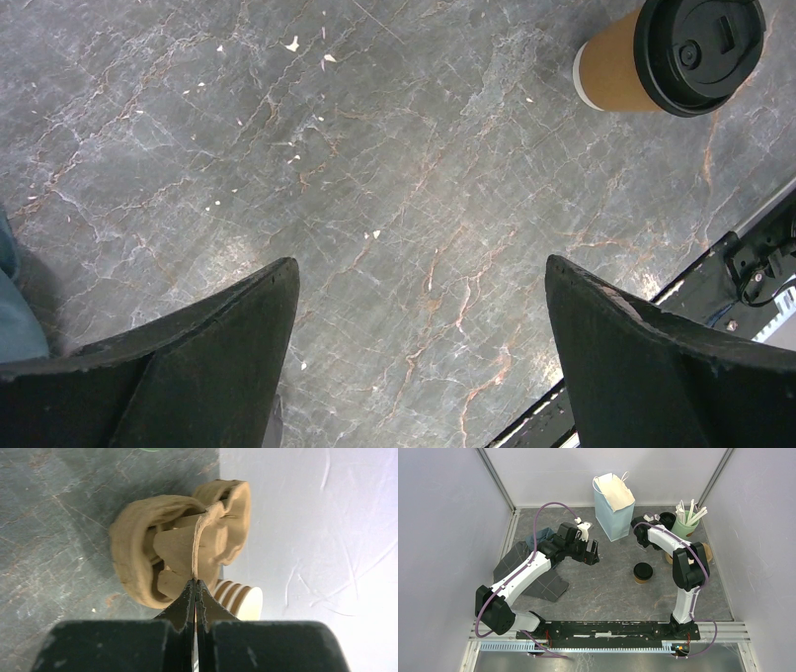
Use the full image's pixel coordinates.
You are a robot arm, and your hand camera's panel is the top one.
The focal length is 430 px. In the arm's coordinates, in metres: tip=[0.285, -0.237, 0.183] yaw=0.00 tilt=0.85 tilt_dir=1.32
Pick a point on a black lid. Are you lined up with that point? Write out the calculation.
Black lid: at (700, 41)
Where the gripper would land, going straight down: (357, 223)
Offset right in the image ≈ 0.199 m
Offset up in the image ≈ 0.115 m
Image right, in the arm's axes = (cos(yaw), sin(yaw)) = (cos(0.00), sin(0.00)) = (1.000, 0.000)
Image up, in the arm's axes = (-sin(yaw), cos(yaw)) = (0.000, 1.000)
Move = offset right * image right + offset up * image up = 0.199 * (1.000, 0.000) + 0.115 * (0.000, 1.000) = (0.199, 0.115) m
Target = tip + move = (0.285, -0.237) + (0.199, 0.115) = (0.484, -0.122) m
Distance to move = sqrt(0.199^2 + 0.115^2) = 0.230 m
Lined up (within 0.02 m)? 0.230 >= 0.02, so no
